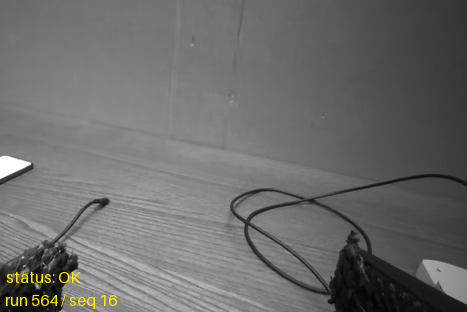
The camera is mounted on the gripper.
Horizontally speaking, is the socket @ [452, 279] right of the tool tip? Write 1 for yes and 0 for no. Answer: 1
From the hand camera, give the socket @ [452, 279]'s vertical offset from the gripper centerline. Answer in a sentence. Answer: Nudge it 7.3 in down.
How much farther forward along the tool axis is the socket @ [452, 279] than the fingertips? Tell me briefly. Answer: 6.1 in or so.
